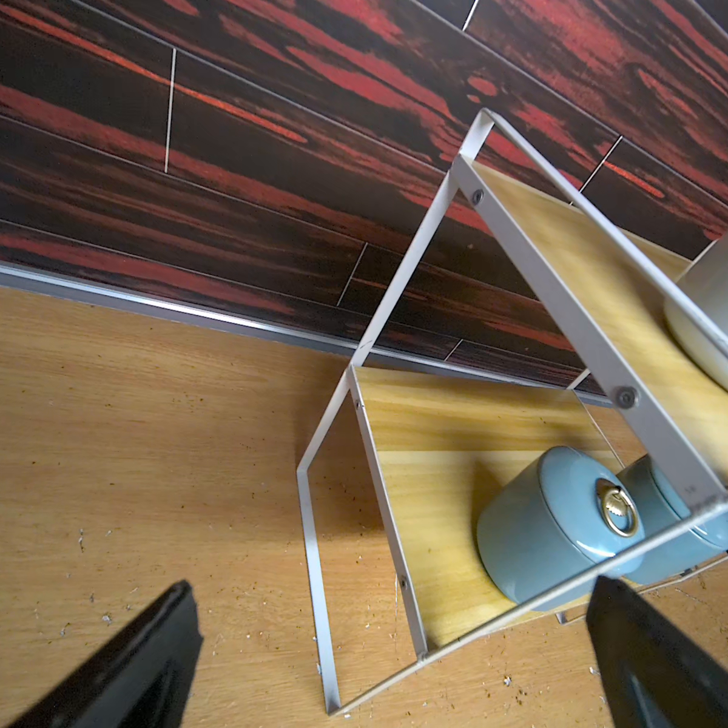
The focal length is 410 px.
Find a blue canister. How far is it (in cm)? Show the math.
Location: (558, 522)
Endpoints: (479, 555), (619, 482)
Size in pixels = √((619 − 479)² + (555 − 482)²) = 158 px
True size ≈ 9.5 cm
Depth = focal length × true size / size in pixels = 410 × 9.5 / 158 = 24.7 cm
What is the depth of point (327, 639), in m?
0.352
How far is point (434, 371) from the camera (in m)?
0.685
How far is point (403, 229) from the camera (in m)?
0.495
